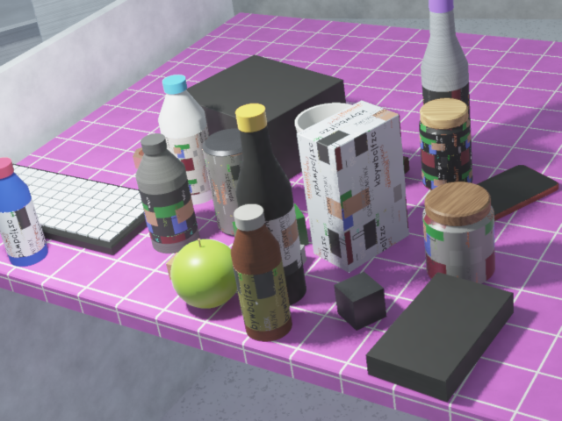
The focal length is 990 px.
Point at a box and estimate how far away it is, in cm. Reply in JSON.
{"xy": [440, 336], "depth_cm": 98.0}
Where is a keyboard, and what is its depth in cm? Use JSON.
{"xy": [84, 210], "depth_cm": 131.1}
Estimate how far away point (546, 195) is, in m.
1.219
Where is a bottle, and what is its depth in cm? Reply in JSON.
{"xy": [260, 276], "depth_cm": 100.8}
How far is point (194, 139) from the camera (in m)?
1.271
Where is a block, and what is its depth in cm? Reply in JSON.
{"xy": [360, 301], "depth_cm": 103.3}
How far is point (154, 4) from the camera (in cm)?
173.6
